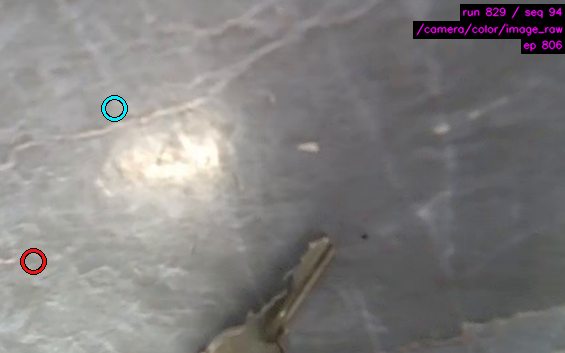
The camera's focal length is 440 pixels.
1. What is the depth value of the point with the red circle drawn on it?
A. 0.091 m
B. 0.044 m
A
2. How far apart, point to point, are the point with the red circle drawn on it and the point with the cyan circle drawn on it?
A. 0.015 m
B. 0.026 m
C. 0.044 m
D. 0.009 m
C
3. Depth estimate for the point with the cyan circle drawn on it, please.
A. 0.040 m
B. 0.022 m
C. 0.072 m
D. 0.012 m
C
